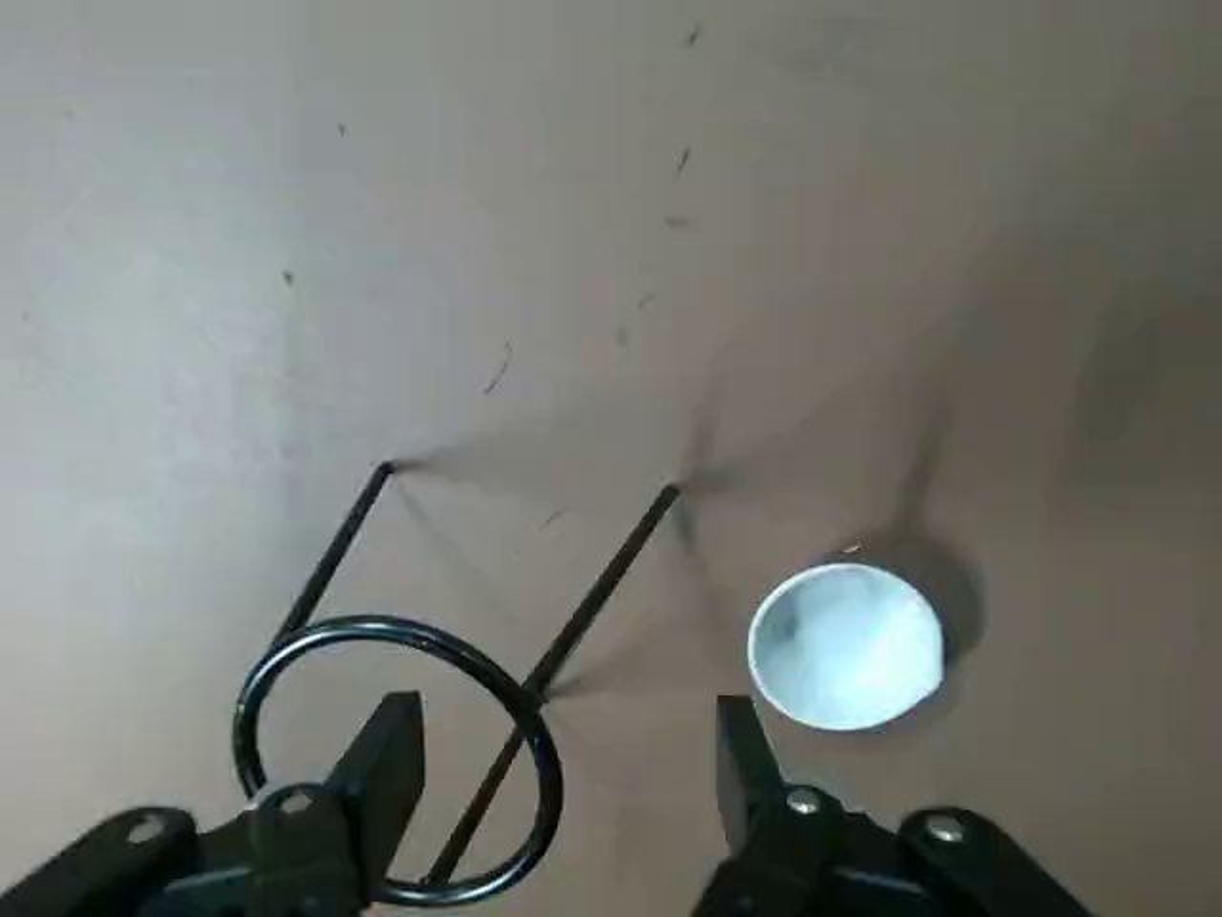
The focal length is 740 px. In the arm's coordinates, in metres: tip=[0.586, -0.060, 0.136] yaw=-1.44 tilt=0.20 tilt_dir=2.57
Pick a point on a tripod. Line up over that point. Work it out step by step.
Tripod: at (411, 736)
Spot straight below the gripper: (636, 516)
Error right in the image ≈ -0.027 m
Error up in the image ≈ 0.008 m (measured in the arm's xy plane; from this camera angle, the point appears below the landing spot)
Image right, in the arm's axes = (cos(yaw), sin(yaw)) = (cos(-1.44), sin(-1.44)) = (0.130, -0.991)
Image up, in the arm's axes = (-sin(yaw), cos(yaw)) = (0.991, 0.130)
Move = error right × image right + error up × image up = -0.027 × (0.130, -0.991) + 0.008 × (0.991, 0.130) = (0.004, 0.028) m
New position = tip + move = (0.586, -0.060) + (0.004, 0.028) = (0.590, -0.032) m
Length of the move = √(0.004² + 0.028²) = 0.028 m
Lined up already (within 0.02 m)? 0.028 ≥ 0.02, so no
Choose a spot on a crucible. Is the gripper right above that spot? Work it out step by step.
Crucible: at (848, 644)
Spot straight below the gripper: (636, 516)
Error right in the image ≈ 0.079 m
Error up in the image ≈ -0.045 m
Image right, in the arm's axes = (cos(yaw), sin(yaw)) = (cos(-1.44), sin(-1.44)) = (0.130, -0.991)
Image up, in the arm's axes = (-sin(yaw), cos(yaw)) = (0.991, 0.130)
Move = error right × image right + error up × image up = 0.079 × (0.130, -0.991) + (-0.045) × (0.991, 0.130) = (-0.034, -0.084) m
New position = tip + move = (0.586, -0.060) + (-0.034, -0.084) = (0.552, -0.144) m
Length of the move = √((-0.034)² + (-0.084)²) = 0.091 m
Lined up (within 0.02 m)? 0.091 ≥ 0.02, so no
